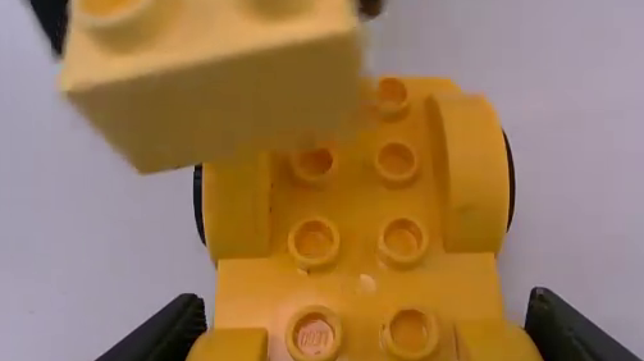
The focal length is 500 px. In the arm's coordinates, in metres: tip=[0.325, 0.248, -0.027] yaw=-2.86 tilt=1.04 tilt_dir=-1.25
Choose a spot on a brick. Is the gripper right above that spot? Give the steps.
Brick: at (206, 16)
Spot straight below the gripper: (363, 320)
Error right in the image ≈ -0.013 m
Error up in the image ≈ 0.017 m
Image right, in the arm's axes = (cos(yaw), sin(yaw)) = (cos(-2.86), sin(-2.86)) = (-0.961, -0.278)
Image up, in the arm's axes = (-sin(yaw), cos(yaw)) = (0.278, -0.961)
Move = error right × image right + error up × image up = -0.013 × (-0.961, -0.278) + 0.017 × (0.278, -0.961) = (0.017, -0.013) m
Goal = tip + move = (0.325, 0.248) + (0.017, -0.013) = (0.342, 0.235) m
Length of the move = √(0.017² + (-0.013)²) = 0.021 m
Lined up (within 0.02 m)? 0.021 ≥ 0.02, so no
